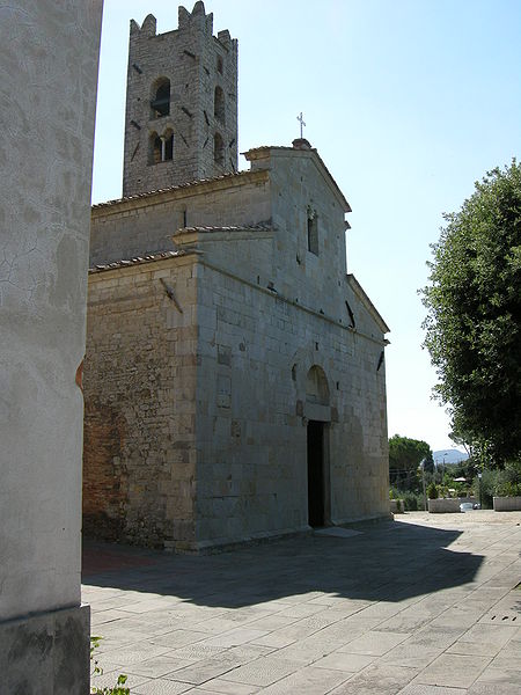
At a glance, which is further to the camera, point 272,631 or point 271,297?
point 271,297

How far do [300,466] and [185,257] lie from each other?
6309 mm

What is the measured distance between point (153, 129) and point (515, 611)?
25.2 m

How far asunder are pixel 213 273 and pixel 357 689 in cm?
1017

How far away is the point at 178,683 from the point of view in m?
4.91

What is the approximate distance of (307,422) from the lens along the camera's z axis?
17.2 m

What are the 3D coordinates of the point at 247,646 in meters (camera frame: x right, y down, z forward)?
(-0.12, 2.81, 6.03)

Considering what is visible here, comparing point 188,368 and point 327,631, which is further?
point 188,368

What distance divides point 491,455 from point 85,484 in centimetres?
881

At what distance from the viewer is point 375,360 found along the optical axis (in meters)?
22.3

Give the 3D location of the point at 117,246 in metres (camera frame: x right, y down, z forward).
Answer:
(-4.19, -2.97, 18.84)

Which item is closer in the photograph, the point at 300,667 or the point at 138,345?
the point at 300,667

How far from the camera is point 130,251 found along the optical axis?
18.6 metres

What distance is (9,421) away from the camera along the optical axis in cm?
354

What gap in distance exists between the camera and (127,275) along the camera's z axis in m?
14.3

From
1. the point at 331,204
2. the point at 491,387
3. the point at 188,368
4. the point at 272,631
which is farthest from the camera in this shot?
the point at 331,204

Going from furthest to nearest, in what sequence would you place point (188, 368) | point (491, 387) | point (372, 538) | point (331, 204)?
point (331, 204) → point (372, 538) → point (188, 368) → point (491, 387)

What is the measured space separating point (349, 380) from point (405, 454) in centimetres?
5317

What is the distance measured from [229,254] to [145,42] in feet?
62.6

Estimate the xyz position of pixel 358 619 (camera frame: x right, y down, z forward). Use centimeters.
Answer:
(110, 304, 720)

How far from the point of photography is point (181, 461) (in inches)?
503

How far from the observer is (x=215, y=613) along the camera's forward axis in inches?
295

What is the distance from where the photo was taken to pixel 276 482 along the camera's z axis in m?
15.4
